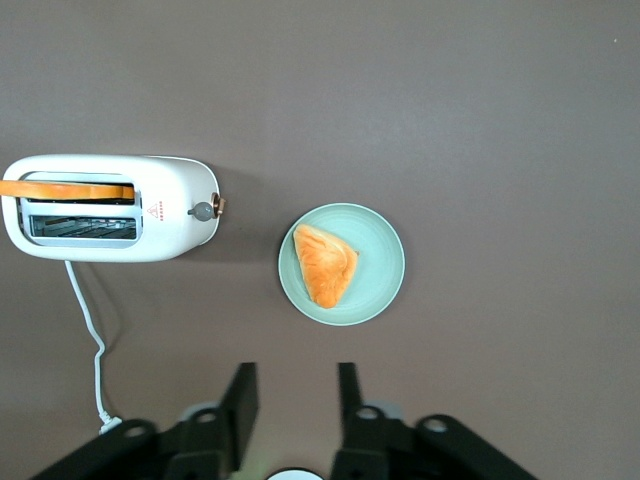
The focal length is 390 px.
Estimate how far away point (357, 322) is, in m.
0.630
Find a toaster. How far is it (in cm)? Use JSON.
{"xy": [172, 214], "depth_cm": 45.7}
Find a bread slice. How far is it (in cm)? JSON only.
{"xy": [327, 259], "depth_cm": 58.1}
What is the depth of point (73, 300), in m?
0.639
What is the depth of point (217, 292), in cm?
63.8
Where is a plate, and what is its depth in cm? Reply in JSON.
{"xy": [376, 282], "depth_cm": 62.8}
